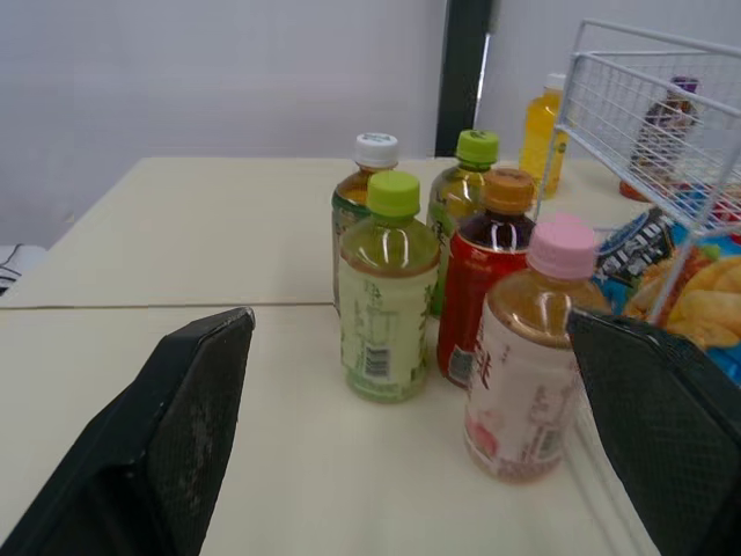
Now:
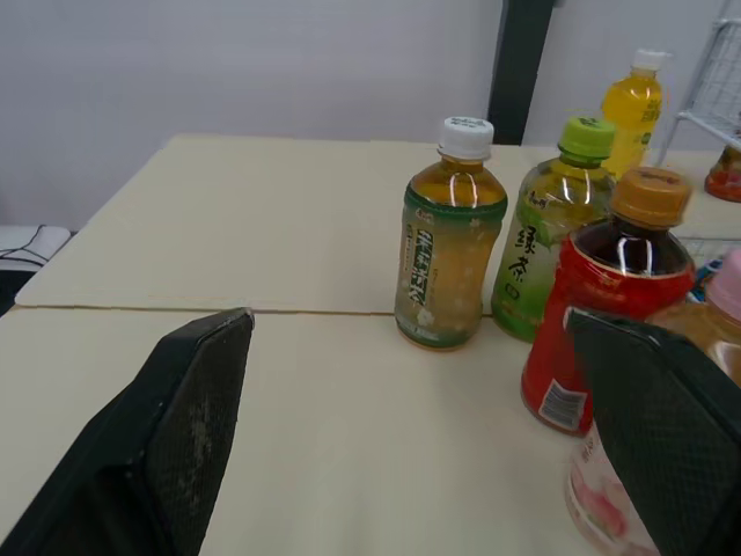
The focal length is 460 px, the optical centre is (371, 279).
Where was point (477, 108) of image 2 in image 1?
[425, 125]
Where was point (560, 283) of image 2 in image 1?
[451, 263]
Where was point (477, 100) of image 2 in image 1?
[426, 118]
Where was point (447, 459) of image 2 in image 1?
[372, 414]
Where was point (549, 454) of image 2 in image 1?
[457, 408]
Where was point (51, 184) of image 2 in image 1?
[26, 205]
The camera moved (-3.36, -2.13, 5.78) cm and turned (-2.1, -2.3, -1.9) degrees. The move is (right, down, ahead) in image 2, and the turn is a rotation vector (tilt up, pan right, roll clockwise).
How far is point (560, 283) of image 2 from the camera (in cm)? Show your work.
In image 1: (451, 263)
Lens distortion: small
Without the rotation = (451, 263) rotated by (2.1, 2.3, 1.9) degrees = (471, 249)
Parallax in x = 471 - 560 = -89 px
Pixels from centre = 471 - 371 = 100 px
Depth = (focal length * move right - pixels from centre * move ahead) / parallax = (460 * (-3.36) - 100 * 5.78) / (-89) = (-1545.6 - 578) / (-89) = -2123.6 / (-89) = 23.9 cm
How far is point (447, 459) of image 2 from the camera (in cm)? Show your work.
In image 1: (372, 414)
Lens distortion: small
Without the rotation = (372, 414) rotated by (2.1, 2.3, 1.9) degrees = (386, 396)
Parallax in y = 396 - 459 = -63 px
Pixels from centre = 396 - 279 = 117 px
Depth = (focal length * move down - pixels from centre * move ahead) / parallax = (460 * (-2.13) - 117 * 5.78) / (-63) = (-979.8 - 676.26) / (-63) = -1656.06 / (-63) = 26.3 cm
